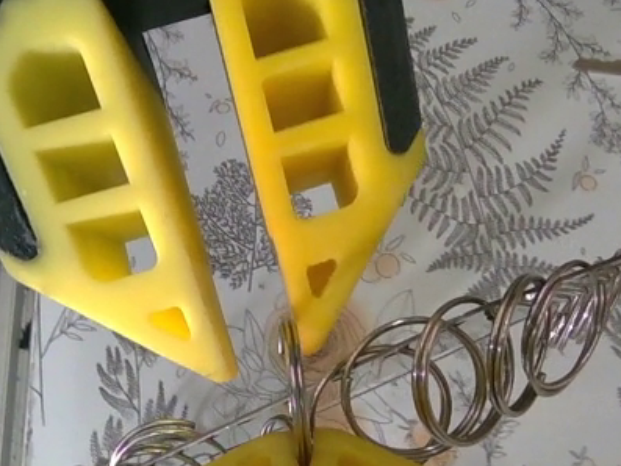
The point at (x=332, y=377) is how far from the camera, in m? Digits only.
0.222

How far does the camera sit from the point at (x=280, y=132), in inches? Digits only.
3.5

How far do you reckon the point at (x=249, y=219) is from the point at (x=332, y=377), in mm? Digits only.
78

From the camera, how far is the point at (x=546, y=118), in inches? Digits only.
11.3

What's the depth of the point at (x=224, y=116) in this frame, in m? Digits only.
0.282

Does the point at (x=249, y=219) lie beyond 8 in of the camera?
Yep.

